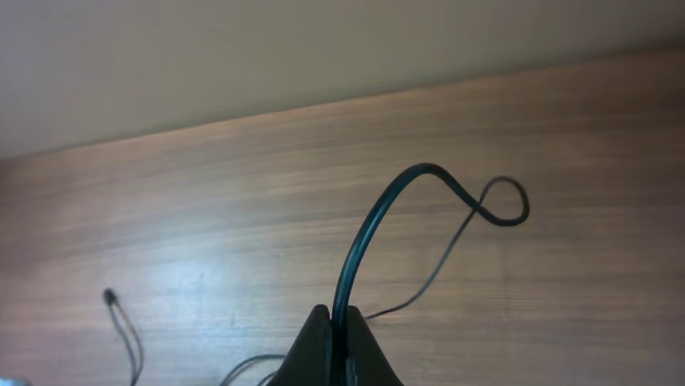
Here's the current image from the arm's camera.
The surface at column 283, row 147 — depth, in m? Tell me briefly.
The surface at column 283, row 147 appears at a camera distance of 0.625 metres.

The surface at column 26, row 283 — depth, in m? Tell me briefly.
The surface at column 26, row 283 appears at a camera distance of 0.624 metres.

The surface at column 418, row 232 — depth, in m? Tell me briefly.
The surface at column 418, row 232 appears at a camera distance of 0.504 metres.

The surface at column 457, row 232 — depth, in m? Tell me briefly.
The surface at column 457, row 232 appears at a camera distance of 0.492 metres.

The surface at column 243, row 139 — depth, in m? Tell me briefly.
The surface at column 243, row 139 appears at a camera distance of 0.656 metres.

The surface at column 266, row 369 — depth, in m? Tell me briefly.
The surface at column 266, row 369 appears at a camera distance of 0.469 metres.

